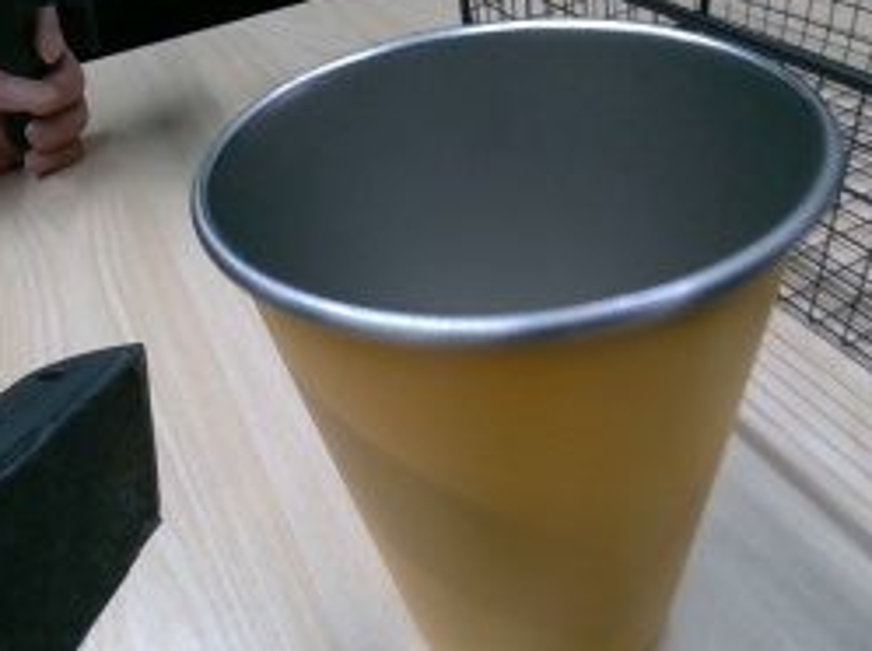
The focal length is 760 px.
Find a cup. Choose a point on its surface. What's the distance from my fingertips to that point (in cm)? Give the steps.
Where the fingertips would meet: pixel (507, 359), depth ≈ 11.2 cm
Cup: pixel (530, 404), depth ≈ 8.3 cm
Forward = object depth − fingertip depth = 8.3 − 11.2 = -2.9 cm
Right of the fingertips ≈ 0.0 cm
Down from the fingertips ≈ 0.3 cm
Distance = √(forward² + right² + down²) = √((-2.9)² + 0.0² + 0.3²) = 2.9 cm
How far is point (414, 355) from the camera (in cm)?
7.9
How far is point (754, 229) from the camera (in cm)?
11.9
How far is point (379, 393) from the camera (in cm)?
8.7
